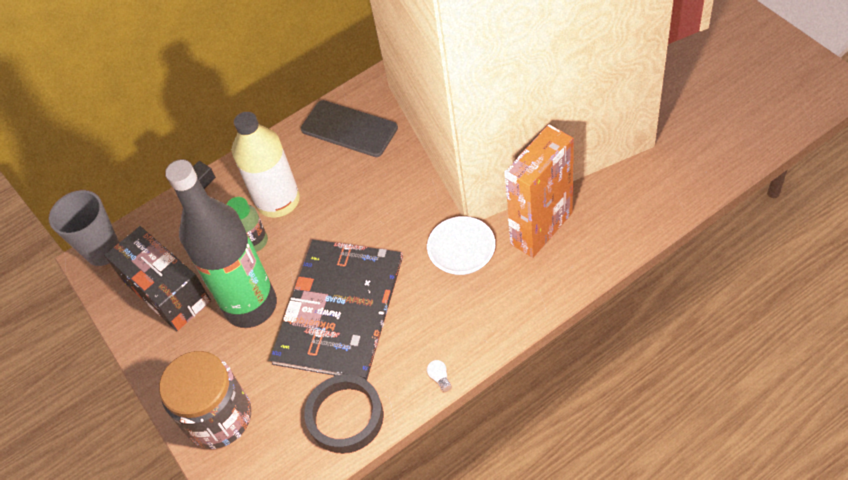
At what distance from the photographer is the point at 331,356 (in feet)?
4.16

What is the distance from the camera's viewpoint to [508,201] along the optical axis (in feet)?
4.13

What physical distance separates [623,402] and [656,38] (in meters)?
1.03

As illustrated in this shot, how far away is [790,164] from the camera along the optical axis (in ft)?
4.55

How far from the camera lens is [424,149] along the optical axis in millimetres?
1454

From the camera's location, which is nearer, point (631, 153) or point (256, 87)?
point (631, 153)

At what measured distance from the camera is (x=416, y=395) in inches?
48.74

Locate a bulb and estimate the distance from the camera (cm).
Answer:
[439, 374], 122.8 cm

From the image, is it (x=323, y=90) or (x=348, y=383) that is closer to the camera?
(x=348, y=383)

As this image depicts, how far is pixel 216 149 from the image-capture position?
1910mm

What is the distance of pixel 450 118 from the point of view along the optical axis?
1.19 meters

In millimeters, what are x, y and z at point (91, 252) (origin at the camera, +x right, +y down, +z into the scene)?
(-465, 17, 1369)

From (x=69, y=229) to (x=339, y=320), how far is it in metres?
0.41

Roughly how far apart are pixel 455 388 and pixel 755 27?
0.75 m

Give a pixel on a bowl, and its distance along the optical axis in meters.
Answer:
(461, 245), 1.349 meters

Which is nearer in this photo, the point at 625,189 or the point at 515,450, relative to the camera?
the point at 625,189

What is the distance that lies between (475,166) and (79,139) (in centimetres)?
79.0

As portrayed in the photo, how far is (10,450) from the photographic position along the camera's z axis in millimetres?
2154

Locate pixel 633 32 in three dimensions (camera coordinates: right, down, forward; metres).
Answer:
(0.255, -0.253, 1.192)
